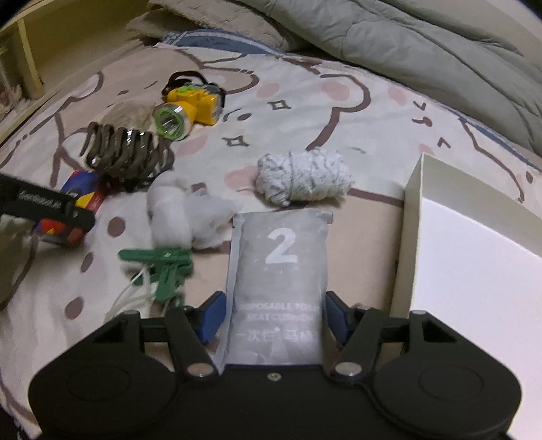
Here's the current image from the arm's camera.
Q1. Check: the surface at (393,72) nearer than 84 cm to camera?
1. Yes 2. No
A1. 1. Yes

Q2. Tell me how far into the scene the surface at (371,122) sits, measured from the camera.
1. 29.9 cm 2. 16.4 cm
A2. 1. 29.9 cm

Q3. How far is the surface at (393,72) away from the surface at (351,204)?
1. 12.6 cm 2. 24.0 cm 3. 45.6 cm
A3. 3. 45.6 cm

Q4. What's the depth to the surface at (325,140)?
1. 27.6 cm 2. 54.2 cm
A4. 1. 27.6 cm

Q5. Estimate depth: the surface at (293,320).
1. 8.4 cm 2. 12.1 cm 3. 17.3 cm 4. 24.7 cm
A5. 2. 12.1 cm

Q6. Depth check: which is nearer the camera, the surface at (351,204) or the surface at (336,56)?
1. the surface at (336,56) 2. the surface at (351,204)
A6. 2. the surface at (351,204)

Q7. How far would I have to move to get from the surface at (371,122) to the surface at (325,140) in a straight line?
1. 8.6 cm 2. 5.7 cm
A7. 1. 8.6 cm

Q8. From where this photo was taken, how far away is the surface at (193,39)?
1. 23.0 cm 2. 83.1 cm 3. 43.8 cm 4. 12.1 cm
A8. 3. 43.8 cm

